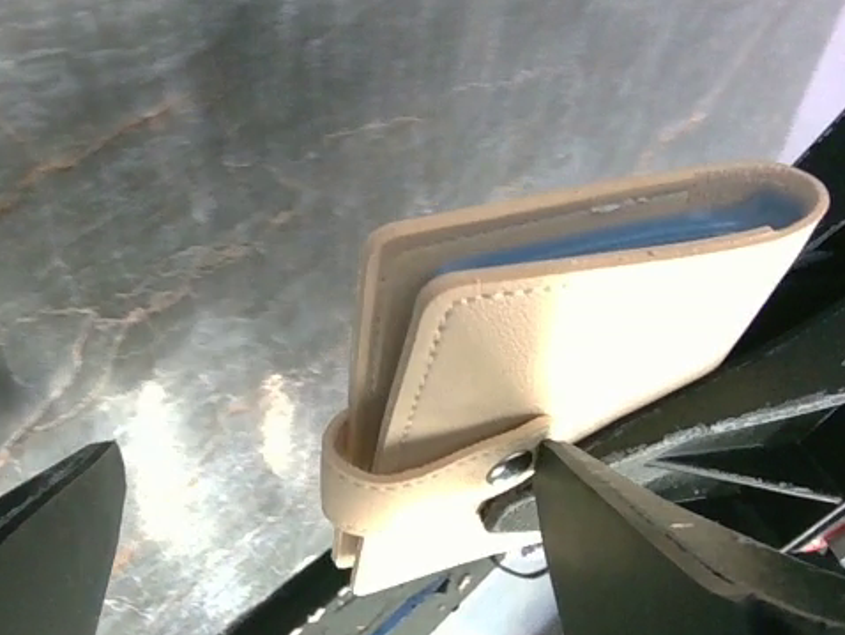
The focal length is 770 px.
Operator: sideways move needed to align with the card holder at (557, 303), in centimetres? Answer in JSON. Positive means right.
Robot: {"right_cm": 3.5}
